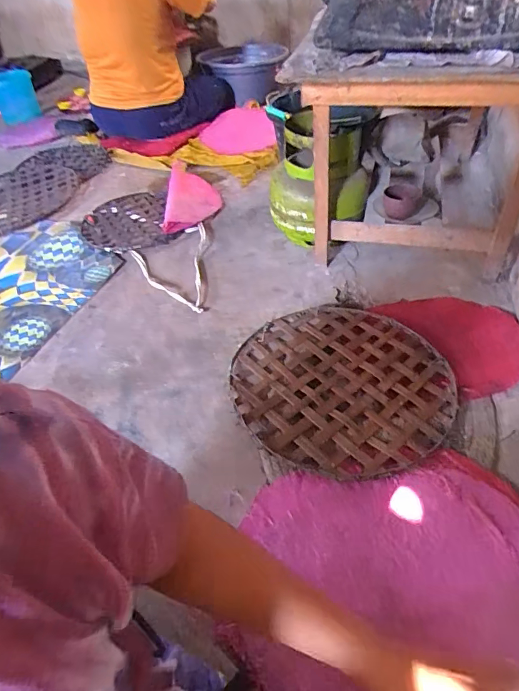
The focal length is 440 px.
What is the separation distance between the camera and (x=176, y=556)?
383 millimetres

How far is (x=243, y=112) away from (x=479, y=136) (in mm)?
1023

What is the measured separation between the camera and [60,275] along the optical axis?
1292 mm

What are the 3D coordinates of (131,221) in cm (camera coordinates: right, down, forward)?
(-42.4, -41.0, 144.1)

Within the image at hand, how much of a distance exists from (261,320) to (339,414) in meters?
0.326

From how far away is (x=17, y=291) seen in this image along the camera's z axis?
123.0cm

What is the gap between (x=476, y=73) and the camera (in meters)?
0.755

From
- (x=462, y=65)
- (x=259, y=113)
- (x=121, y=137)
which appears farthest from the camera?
(x=121, y=137)

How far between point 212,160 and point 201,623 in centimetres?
168.5

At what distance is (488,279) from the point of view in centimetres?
106.2

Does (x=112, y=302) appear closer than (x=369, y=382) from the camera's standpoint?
No

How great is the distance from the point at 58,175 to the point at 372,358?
1597 millimetres

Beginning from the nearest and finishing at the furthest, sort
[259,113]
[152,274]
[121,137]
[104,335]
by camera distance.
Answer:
[104,335]
[152,274]
[259,113]
[121,137]

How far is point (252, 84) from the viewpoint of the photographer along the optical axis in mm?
2246

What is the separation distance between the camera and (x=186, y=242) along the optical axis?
4.407ft

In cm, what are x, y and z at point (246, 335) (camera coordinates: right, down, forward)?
(-3.1, -2.4, 101.5)

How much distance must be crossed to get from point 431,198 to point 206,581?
100.6 centimetres

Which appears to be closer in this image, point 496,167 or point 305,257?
point 305,257

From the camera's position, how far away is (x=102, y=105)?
2.124 m

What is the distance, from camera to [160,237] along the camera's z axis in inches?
52.98

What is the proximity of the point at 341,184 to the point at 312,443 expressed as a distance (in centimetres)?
64.3

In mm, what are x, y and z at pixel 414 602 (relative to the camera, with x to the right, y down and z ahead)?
(211, 350, 594)

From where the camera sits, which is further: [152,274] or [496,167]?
[496,167]
